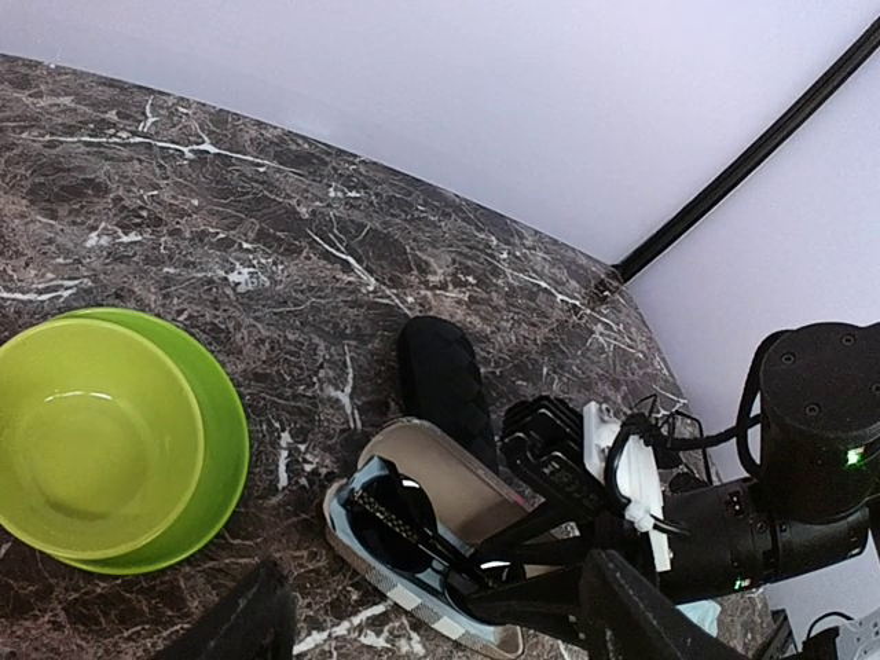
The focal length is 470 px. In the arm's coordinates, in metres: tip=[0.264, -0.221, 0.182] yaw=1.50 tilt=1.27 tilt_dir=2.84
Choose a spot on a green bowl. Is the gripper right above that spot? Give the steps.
Green bowl: pixel (102, 436)
Spot straight below the gripper: (242, 635)
Error right in the image ≈ -0.098 m
Error up in the image ≈ 0.075 m
Image right, in the arm's axes = (cos(yaw), sin(yaw)) = (cos(1.50), sin(1.50)) = (0.071, 0.997)
Image up, in the arm's axes = (-sin(yaw), cos(yaw)) = (-0.997, 0.071)
Move = error right · image right + error up · image up = -0.098 · (0.071, 0.997) + 0.075 · (-0.997, 0.071) = (-0.082, -0.092) m
New position = tip + move = (0.264, -0.221) + (-0.082, -0.092) = (0.182, -0.313) m
Length of the move = √((-0.082)² + (-0.092)²) = 0.123 m
Lined up (within 0.02 m)? 0.123 ≥ 0.02, so no
